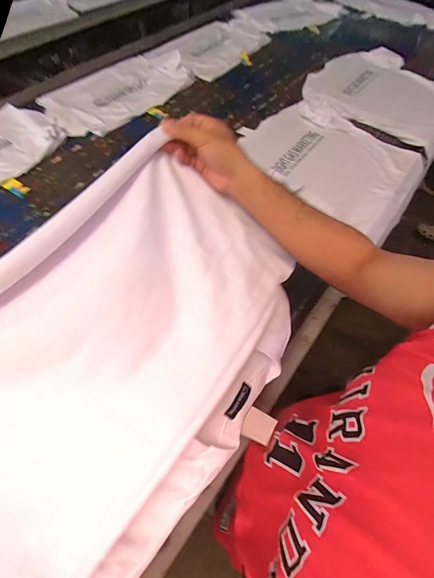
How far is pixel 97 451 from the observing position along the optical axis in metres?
0.30

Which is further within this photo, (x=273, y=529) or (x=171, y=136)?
(x=171, y=136)

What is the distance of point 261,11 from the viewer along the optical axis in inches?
54.44

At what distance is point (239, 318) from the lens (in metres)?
0.39

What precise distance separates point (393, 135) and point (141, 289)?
3.491 ft

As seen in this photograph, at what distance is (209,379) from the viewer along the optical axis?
356 mm

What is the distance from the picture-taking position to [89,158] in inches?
36.13

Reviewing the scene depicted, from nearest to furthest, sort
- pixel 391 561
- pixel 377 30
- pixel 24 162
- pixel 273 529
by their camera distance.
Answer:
pixel 391 561, pixel 273 529, pixel 24 162, pixel 377 30

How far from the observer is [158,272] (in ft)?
1.27

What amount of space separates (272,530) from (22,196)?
0.94 metres

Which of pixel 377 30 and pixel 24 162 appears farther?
pixel 377 30

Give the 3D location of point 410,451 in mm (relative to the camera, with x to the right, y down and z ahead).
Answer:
(136, 114, 211)

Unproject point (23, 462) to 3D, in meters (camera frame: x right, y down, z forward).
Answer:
(-0.180, 0.161, 0.279)

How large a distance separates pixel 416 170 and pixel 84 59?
1729 mm

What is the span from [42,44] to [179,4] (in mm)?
940

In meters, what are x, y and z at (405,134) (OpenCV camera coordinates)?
(0.634, -0.521, 1.012)

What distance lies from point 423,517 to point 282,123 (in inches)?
41.83

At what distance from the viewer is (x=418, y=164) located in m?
0.98

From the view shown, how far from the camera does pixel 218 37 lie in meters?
1.23

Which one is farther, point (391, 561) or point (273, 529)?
point (273, 529)

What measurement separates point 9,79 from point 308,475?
2.36 metres

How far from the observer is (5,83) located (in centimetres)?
172.7

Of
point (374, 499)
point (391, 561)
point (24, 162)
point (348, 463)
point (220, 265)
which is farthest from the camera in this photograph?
point (24, 162)
